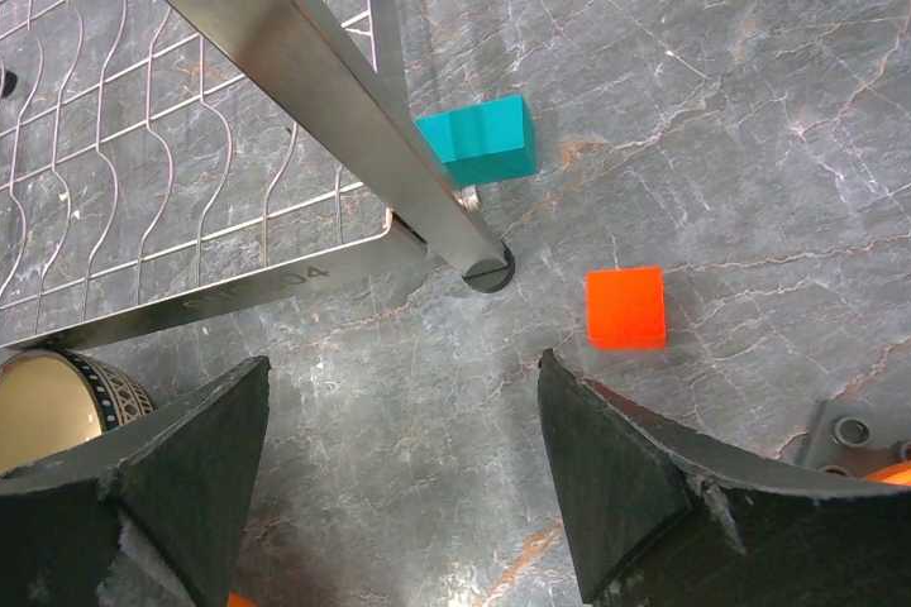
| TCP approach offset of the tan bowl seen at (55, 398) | 4 cm |
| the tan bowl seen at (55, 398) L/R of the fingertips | left |
